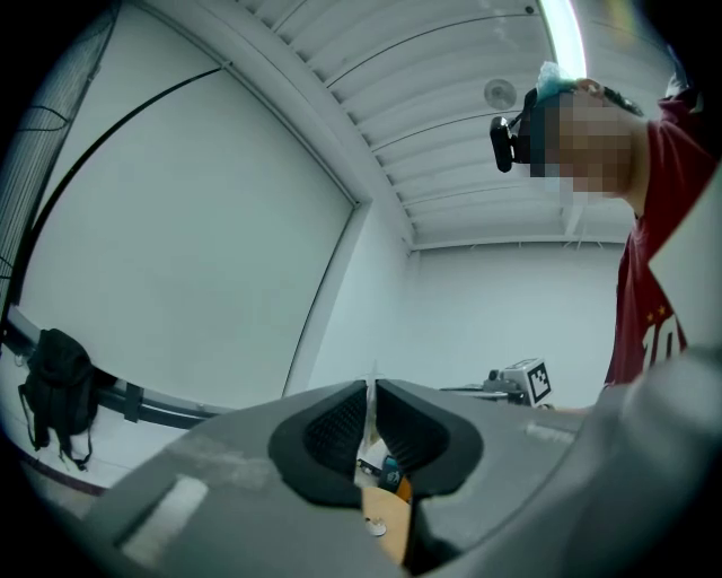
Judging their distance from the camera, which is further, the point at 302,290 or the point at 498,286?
the point at 498,286

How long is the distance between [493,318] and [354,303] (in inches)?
53.61

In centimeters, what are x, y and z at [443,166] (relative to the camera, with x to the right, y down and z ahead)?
(74.3, -116.0, 130.4)

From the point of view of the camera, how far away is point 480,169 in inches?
47.01

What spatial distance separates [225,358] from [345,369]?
0.82m

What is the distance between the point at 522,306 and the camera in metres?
1.31

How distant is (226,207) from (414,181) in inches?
64.83

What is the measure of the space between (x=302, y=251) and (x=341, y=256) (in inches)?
12.48

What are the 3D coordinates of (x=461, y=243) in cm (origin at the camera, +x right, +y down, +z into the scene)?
(115.6, -55.6, 182.4)

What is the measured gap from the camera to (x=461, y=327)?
1567 mm

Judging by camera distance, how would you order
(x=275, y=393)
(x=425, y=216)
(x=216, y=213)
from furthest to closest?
(x=425, y=216)
(x=275, y=393)
(x=216, y=213)

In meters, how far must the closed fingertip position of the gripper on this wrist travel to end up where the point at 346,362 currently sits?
1.25

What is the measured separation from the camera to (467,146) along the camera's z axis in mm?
1059

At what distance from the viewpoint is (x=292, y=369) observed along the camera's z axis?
3.518ft

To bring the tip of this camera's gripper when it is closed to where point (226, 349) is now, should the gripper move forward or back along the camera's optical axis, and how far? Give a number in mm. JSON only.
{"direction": "forward", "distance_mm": 640}

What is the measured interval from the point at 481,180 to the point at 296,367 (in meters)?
2.26

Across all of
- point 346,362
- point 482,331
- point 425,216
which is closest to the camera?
point 346,362

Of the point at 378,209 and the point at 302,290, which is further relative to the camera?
the point at 378,209

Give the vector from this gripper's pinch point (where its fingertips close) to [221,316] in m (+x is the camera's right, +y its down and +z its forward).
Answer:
(-0.766, 0.088, 0.632)

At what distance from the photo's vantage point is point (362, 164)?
4.353ft

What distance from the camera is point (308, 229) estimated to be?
1204mm

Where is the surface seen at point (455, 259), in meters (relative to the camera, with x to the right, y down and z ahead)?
(1.109, -0.379, 1.924)

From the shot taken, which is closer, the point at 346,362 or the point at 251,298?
the point at 251,298

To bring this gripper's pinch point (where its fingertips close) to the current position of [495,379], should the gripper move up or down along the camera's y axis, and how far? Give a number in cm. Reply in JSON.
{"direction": "down", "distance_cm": 10.1}

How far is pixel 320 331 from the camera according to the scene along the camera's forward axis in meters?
1.11

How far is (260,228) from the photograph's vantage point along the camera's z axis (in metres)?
0.91

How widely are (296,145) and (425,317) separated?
2042mm
